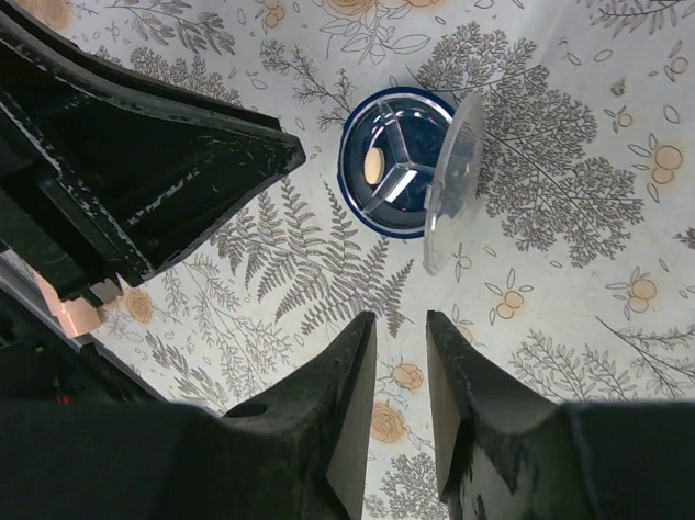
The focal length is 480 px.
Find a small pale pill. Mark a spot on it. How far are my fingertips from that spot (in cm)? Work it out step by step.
Where the fingertips would meet: at (400, 320), depth ≈ 14.9 cm
Small pale pill: at (373, 164), depth ≈ 24.7 cm
Forward = object depth − fingertip depth = 24.7 − 14.9 = 9.8 cm
Right of the fingertips ≈ -1.4 cm
Down from the fingertips ≈ -6.9 cm
Total distance = √(forward² + right² + down²) = √(9.8² + (-1.4)² + (-6.9)²) = 12.1 cm
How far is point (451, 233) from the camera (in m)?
0.251
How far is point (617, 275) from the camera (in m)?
0.222
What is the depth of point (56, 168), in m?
0.140
